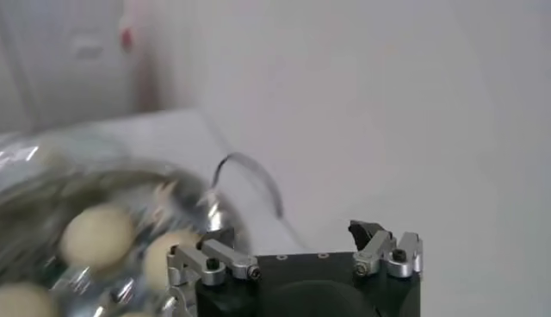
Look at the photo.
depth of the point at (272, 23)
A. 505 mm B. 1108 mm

A.

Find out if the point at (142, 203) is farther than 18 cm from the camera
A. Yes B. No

A.

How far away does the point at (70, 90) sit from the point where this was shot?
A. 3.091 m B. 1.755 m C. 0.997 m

C.

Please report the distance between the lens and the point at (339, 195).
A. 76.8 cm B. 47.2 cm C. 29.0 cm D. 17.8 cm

B.

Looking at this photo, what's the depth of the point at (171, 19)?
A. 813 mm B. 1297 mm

A.

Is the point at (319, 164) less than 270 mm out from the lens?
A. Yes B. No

B.

